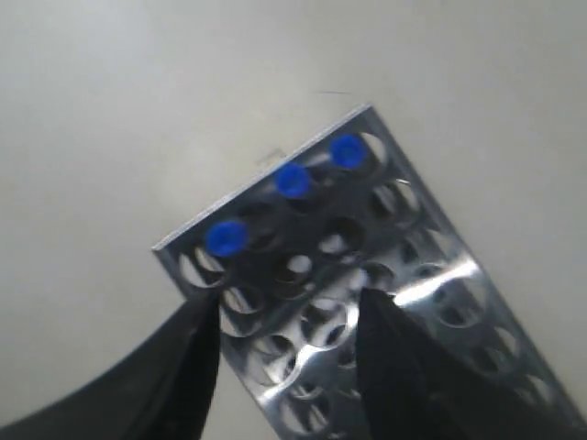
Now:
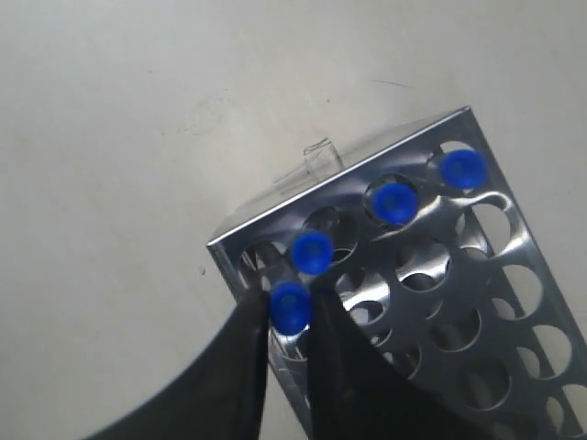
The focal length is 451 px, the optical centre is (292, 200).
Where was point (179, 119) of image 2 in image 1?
[144, 149]
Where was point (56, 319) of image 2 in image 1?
[53, 342]
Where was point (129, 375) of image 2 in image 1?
hidden
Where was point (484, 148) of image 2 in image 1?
[388, 136]
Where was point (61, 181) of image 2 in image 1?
[47, 217]
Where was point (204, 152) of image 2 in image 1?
[170, 176]
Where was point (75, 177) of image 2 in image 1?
[58, 212]
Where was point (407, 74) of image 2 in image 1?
[344, 83]
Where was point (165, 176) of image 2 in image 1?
[137, 201]
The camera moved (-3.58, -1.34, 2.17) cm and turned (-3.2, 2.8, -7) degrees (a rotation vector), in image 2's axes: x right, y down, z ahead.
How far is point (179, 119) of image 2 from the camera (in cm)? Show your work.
Match in image 1: (144, 149)
Lens distortion: small
Without the rotation = (144, 149) rotated by (3.2, -2.8, 7) degrees = (127, 103)
Disparity in x = 127 - 179 = -52 px
Pixels from centre = 127 - 292 = -165 px
Depth = (focal length * move right - pixels from centre * move ahead) / disparity = (451 * (-3.58) - (-165) * 2.17) / (-52) = (-1614.58 - (-358.05)) / (-52) = -1256.53 / (-52) = 24.2 cm
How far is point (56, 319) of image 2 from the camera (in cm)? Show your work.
Match in image 1: (53, 342)
Lens distortion: small
Without the rotation = (53, 342) rotated by (3.2, -2.8, 7) degrees = (13, 287)
Disparity in x = 13 - 56 = -43 px
Pixels from centre = 13 - 292 = -279 px
Depth = (focal length * move right - pixels from centre * move ahead) / disparity = (451 * (-3.58) - (-279) * 2.17) / (-43) = (-1614.58 - (-605.43)) / (-43) = -1009.15 / (-43) = 23.5 cm
